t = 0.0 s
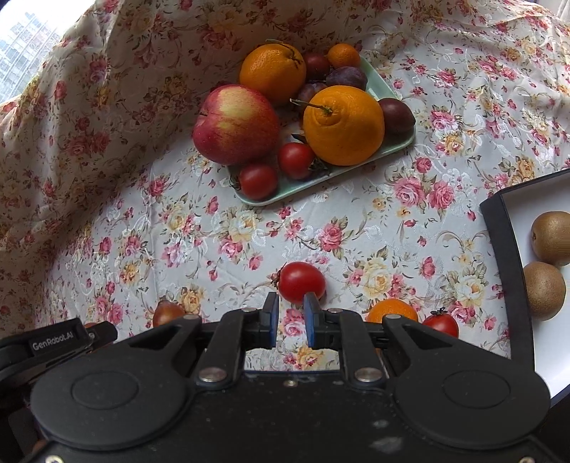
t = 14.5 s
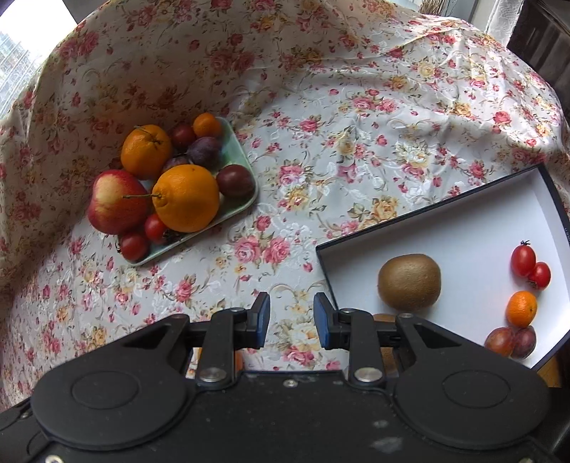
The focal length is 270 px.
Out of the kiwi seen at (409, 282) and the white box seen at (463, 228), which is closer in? The kiwi seen at (409, 282) and the white box seen at (463, 228) differ in depth, and the closer of them is the kiwi.
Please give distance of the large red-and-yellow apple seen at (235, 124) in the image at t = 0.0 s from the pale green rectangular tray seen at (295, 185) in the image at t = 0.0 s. The 3D distance between the large red-and-yellow apple seen at (235, 124) in the image at t = 0.0 s and the pale green rectangular tray seen at (295, 185) in the image at t = 0.0 s comes to 3.0 inches.
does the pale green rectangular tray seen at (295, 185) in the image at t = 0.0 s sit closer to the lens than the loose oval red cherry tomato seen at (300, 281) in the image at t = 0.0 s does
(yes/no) no
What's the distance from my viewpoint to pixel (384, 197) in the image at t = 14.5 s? The distance from the camera to pixel (384, 197) in the image at t = 14.5 s is 10.3 inches.
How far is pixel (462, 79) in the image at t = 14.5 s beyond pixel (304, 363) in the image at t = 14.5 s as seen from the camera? Depth-wise, pixel (462, 79) in the image at t = 14.5 s exceeds pixel (304, 363) in the image at t = 14.5 s by 2.3 inches.
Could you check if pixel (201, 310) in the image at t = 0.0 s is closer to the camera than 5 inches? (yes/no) no
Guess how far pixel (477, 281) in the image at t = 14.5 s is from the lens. Looking through the camera, pixel (477, 281) in the image at t = 14.5 s is about 8.9 inches away.
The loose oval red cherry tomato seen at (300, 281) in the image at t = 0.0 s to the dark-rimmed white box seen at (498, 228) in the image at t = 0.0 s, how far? Taking depth into account, the loose oval red cherry tomato seen at (300, 281) in the image at t = 0.0 s and the dark-rimmed white box seen at (498, 228) in the image at t = 0.0 s are 6.7 inches apart.
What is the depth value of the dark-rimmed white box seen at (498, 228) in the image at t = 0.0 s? The camera depth at the dark-rimmed white box seen at (498, 228) in the image at t = 0.0 s is 6.7 inches.
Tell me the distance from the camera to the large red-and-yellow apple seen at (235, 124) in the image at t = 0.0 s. Along the camera's viewing axis, the large red-and-yellow apple seen at (235, 124) in the image at t = 0.0 s is 7.3 inches out.
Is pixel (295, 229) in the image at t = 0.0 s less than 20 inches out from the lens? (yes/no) yes
